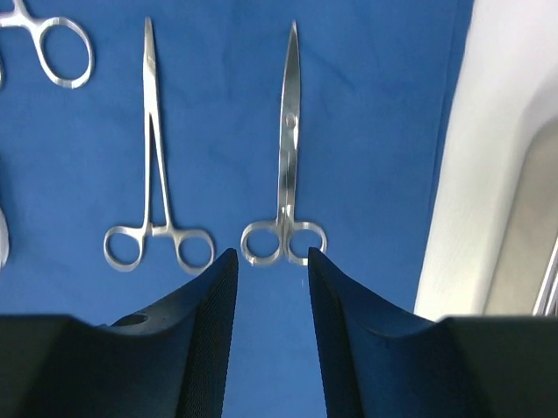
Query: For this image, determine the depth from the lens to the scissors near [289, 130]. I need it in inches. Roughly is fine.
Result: Roughly 7 inches.
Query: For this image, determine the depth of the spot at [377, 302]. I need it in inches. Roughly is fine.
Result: Roughly 3 inches.
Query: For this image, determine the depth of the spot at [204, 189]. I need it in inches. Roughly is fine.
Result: Roughly 8 inches.
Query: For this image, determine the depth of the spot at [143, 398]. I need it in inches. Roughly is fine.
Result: Roughly 2 inches.
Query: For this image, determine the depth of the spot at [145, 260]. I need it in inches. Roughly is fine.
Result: Roughly 8 inches.
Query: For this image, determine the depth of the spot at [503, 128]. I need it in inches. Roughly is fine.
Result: Roughly 8 inches.
